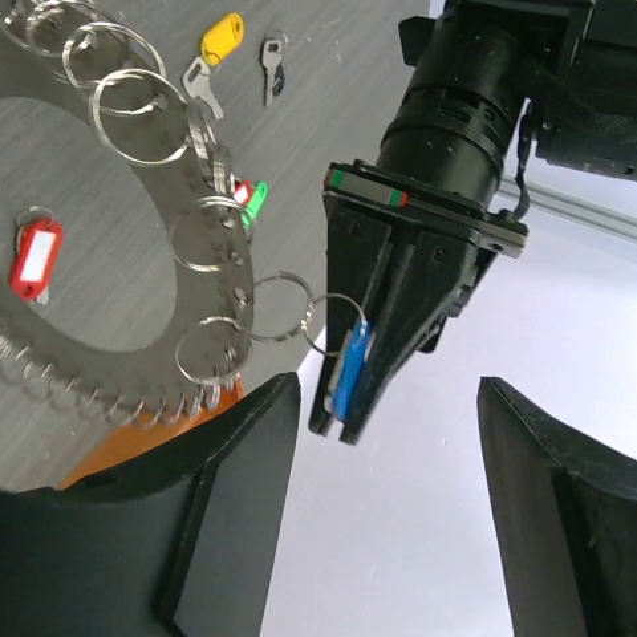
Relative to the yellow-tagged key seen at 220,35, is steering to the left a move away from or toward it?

toward

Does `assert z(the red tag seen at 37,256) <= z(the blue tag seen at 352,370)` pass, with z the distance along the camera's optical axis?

no

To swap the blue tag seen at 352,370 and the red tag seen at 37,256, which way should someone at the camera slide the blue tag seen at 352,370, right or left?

left

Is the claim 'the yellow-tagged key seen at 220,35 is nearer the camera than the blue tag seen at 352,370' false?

yes

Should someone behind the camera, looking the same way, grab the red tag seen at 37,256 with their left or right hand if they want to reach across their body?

right

